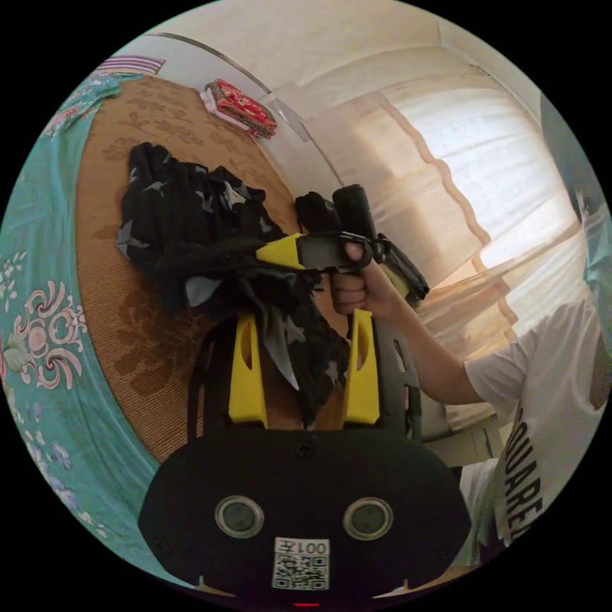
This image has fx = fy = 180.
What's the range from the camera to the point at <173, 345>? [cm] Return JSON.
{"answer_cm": 20.3}
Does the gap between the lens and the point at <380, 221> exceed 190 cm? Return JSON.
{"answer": false}
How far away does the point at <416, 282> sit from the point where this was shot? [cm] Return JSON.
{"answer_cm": 72.0}
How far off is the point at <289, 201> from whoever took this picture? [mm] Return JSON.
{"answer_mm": 844}
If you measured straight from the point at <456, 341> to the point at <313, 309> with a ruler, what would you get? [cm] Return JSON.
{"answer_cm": 113.2}
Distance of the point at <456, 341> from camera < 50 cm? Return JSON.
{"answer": false}
